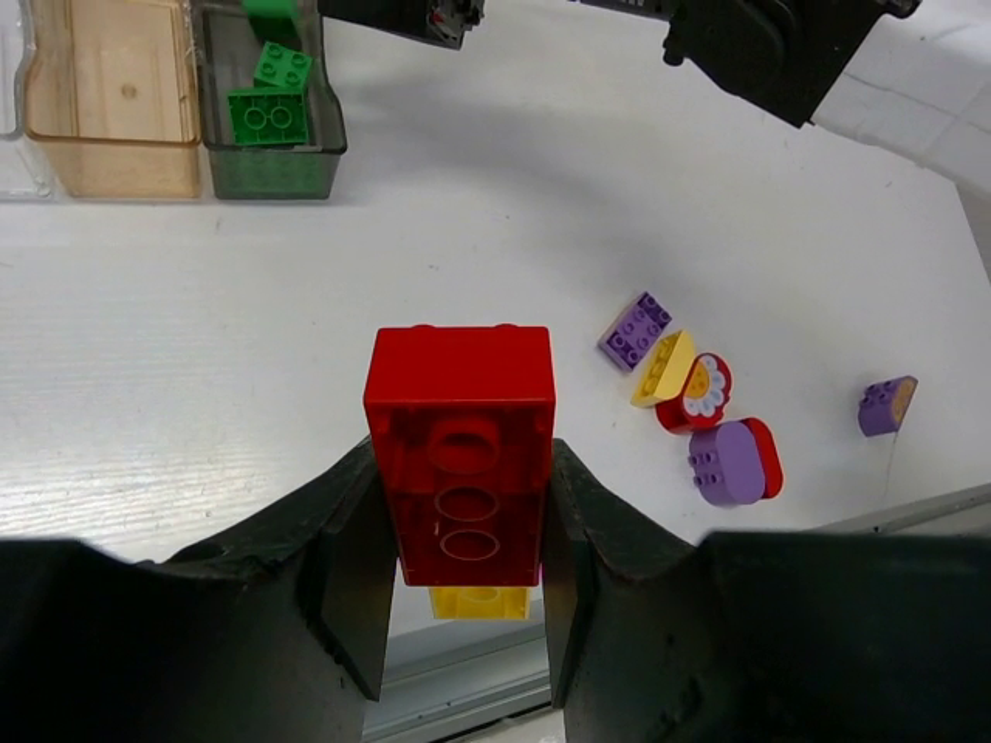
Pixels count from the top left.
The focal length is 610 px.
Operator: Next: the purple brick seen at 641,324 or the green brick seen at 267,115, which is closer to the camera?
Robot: The green brick.
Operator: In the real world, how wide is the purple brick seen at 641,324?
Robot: Around 3.2 cm.
